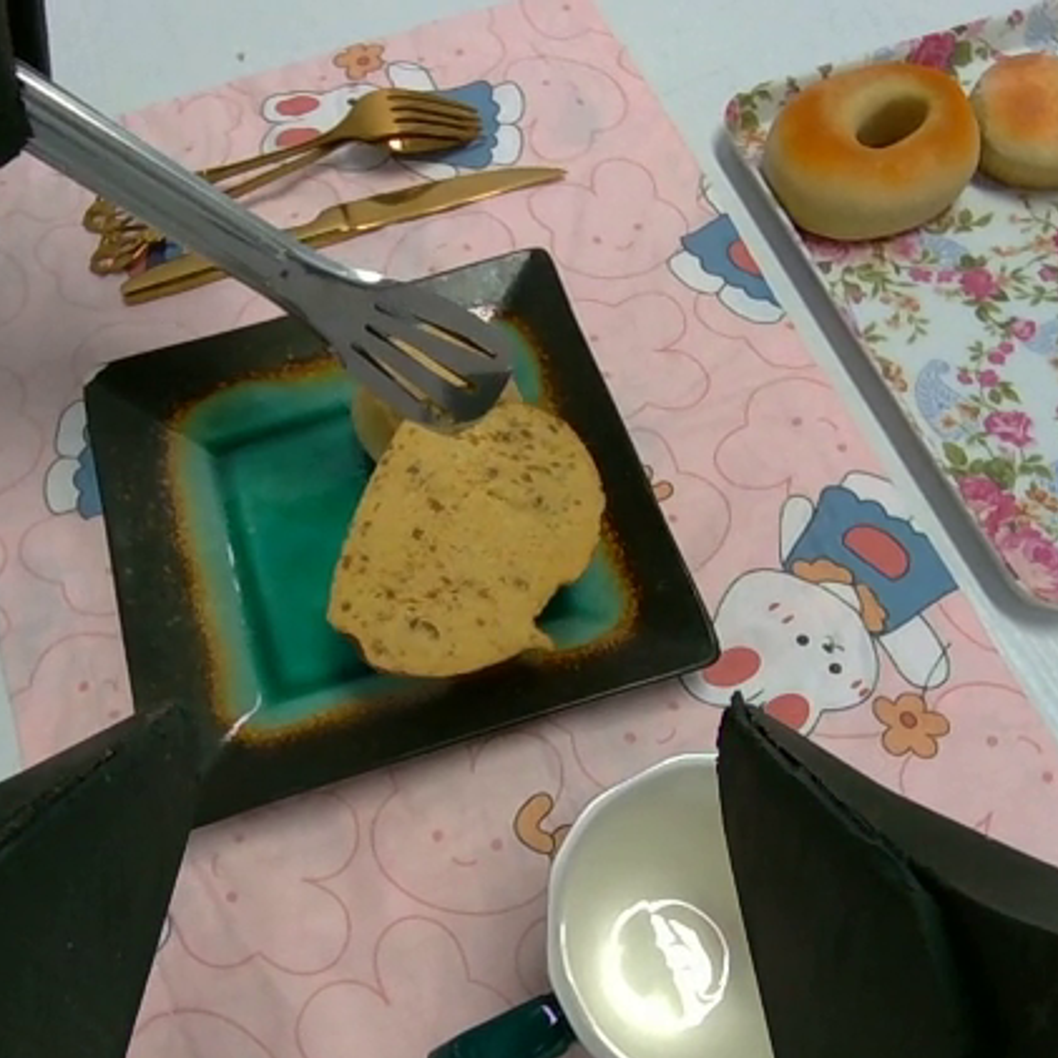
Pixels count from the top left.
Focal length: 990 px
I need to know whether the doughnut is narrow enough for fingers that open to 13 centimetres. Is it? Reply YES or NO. YES
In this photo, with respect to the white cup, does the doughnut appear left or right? right
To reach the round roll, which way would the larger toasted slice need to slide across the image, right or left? right
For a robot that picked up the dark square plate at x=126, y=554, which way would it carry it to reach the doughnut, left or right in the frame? right
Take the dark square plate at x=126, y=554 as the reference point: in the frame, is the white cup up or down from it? down
